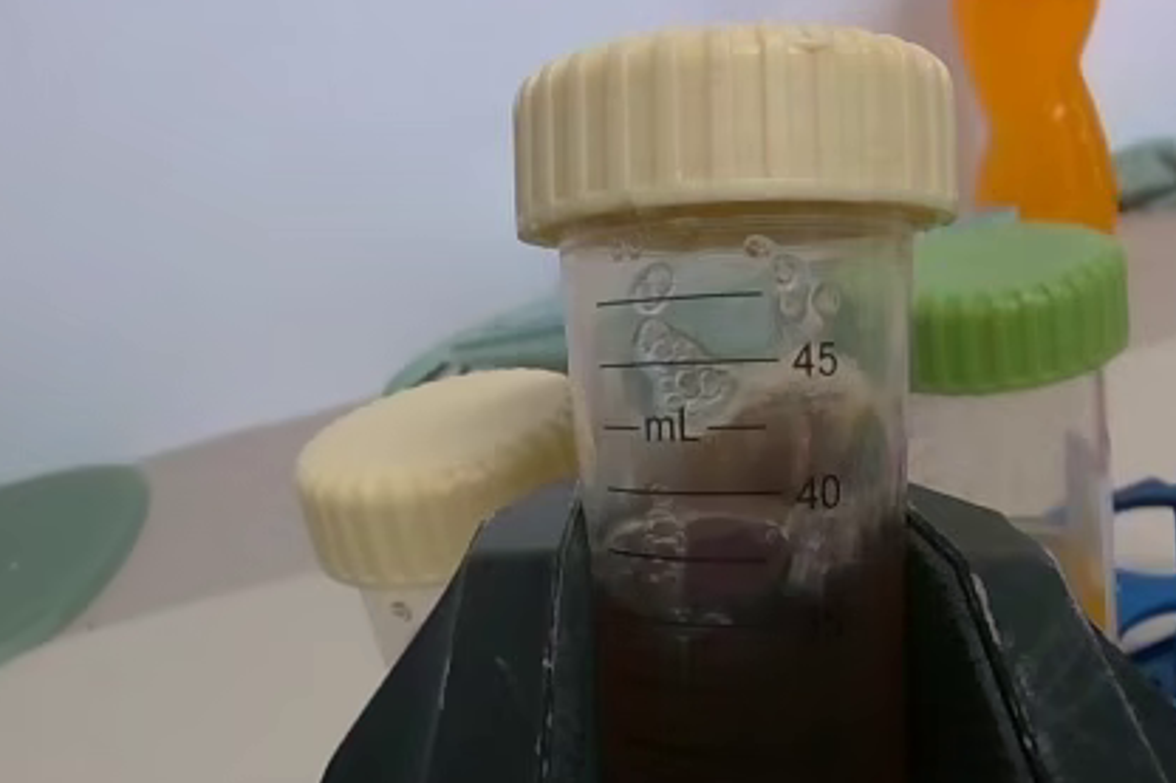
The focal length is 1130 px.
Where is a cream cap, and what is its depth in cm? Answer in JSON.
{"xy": [727, 117], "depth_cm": 7.3}
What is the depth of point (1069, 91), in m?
0.485
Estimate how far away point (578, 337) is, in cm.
8.7
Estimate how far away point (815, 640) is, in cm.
8.0
